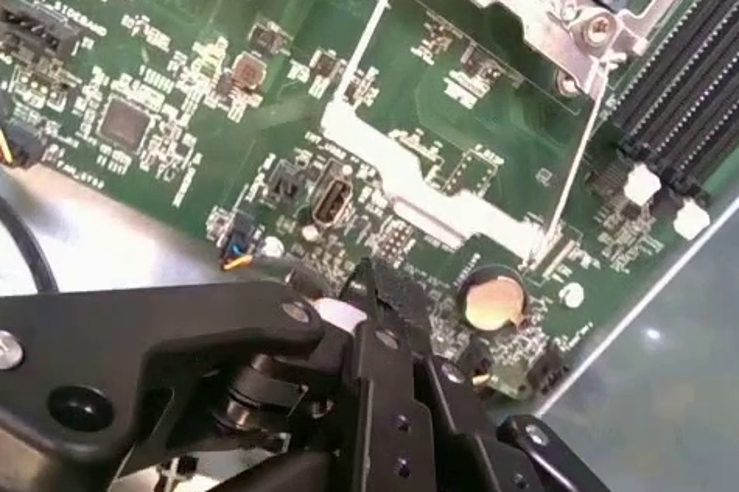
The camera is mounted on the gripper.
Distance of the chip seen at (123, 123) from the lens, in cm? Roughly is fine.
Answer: 17 centimeters
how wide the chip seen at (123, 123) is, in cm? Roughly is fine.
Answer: 1 centimeter
